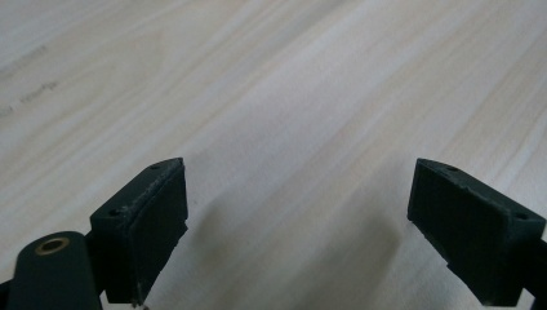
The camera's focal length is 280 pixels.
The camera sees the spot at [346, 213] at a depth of 0.112 m.
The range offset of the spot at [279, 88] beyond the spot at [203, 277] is 0.031 m.
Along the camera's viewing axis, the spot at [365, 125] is 0.127 m out.
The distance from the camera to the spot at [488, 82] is 0.134 m.
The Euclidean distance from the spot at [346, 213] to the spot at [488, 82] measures 0.098 m.
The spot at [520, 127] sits 0.124 m from the camera.
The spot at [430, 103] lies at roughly 0.131 m from the camera.
